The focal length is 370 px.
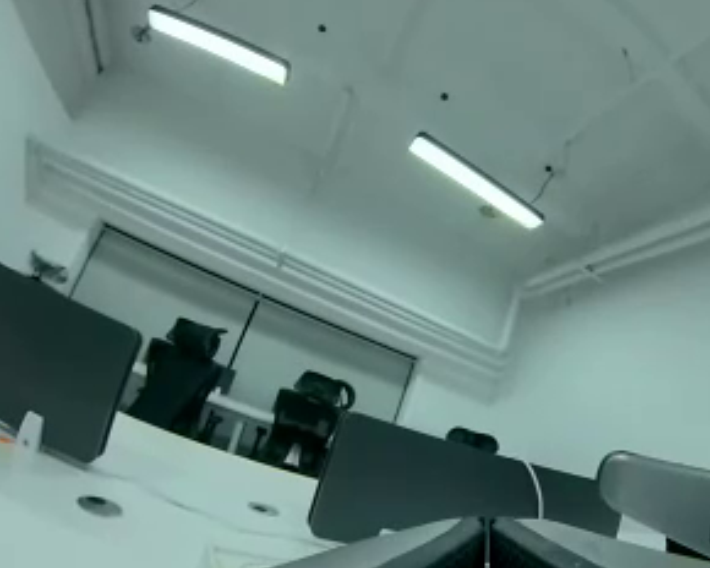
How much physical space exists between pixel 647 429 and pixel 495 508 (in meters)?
2.250

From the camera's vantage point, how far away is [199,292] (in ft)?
12.596

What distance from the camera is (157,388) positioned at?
163.9 cm

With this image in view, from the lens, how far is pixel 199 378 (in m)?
1.486

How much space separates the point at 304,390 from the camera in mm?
2753

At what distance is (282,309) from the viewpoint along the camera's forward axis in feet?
12.933

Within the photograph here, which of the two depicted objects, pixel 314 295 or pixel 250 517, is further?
pixel 314 295

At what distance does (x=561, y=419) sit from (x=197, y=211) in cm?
364.4

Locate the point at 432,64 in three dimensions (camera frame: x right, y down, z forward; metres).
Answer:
(0.486, -1.684, 2.653)

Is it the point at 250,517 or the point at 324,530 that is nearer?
the point at 324,530

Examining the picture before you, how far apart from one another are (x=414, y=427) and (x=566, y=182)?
2894 millimetres

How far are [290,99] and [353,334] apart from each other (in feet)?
7.821

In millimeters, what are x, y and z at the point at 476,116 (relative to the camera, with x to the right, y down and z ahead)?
(917, -1419, 2874)

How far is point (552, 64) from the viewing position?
7.034 ft

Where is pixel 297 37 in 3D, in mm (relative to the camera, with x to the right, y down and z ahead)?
(-568, -1994, 2943)

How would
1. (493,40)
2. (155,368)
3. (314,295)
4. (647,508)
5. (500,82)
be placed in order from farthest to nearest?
(314,295) → (500,82) → (493,40) → (155,368) → (647,508)

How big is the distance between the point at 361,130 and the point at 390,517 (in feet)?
11.436

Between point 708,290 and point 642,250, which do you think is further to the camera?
point 642,250

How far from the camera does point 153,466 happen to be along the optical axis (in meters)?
0.759

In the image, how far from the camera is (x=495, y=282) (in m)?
4.253

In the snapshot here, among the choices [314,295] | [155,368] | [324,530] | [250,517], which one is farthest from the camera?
[314,295]

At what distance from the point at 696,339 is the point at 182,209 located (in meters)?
4.221

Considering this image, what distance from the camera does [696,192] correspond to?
2191 mm
